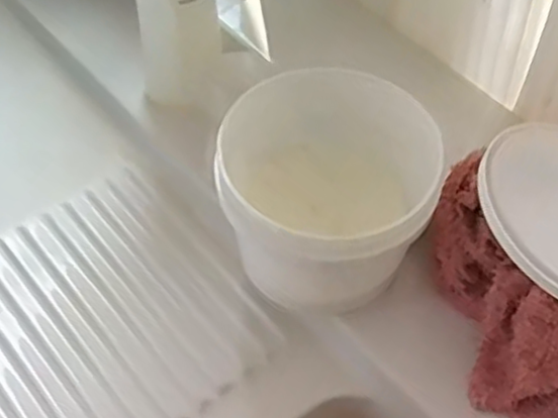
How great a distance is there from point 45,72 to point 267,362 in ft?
1.922

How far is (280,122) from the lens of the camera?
0.450 metres

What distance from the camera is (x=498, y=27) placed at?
471mm

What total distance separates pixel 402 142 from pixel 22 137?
0.614 m

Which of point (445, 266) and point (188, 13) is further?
point (188, 13)

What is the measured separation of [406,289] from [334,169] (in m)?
0.090

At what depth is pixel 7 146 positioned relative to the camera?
936 millimetres

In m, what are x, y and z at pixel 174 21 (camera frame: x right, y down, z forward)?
(-0.068, -0.123, 0.482)

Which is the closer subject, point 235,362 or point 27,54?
point 235,362

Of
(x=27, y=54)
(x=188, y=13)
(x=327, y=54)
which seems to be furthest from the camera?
(x=27, y=54)

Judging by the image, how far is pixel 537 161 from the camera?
0.408m

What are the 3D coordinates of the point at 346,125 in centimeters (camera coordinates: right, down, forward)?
(4.3, -5.3, 46.2)

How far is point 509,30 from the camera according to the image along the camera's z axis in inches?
18.27

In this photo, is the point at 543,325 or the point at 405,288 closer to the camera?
the point at 543,325

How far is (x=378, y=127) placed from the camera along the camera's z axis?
1.524 ft

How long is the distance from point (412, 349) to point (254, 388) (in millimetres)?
103

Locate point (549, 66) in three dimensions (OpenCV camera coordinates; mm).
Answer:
(167, -88, 445)

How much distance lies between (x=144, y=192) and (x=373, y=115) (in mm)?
177

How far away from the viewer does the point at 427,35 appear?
0.541 metres

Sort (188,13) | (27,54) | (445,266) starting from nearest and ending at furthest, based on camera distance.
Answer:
(445,266), (188,13), (27,54)

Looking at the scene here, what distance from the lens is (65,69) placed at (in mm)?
924

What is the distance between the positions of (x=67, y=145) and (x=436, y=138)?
669 millimetres

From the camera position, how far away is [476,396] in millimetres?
414
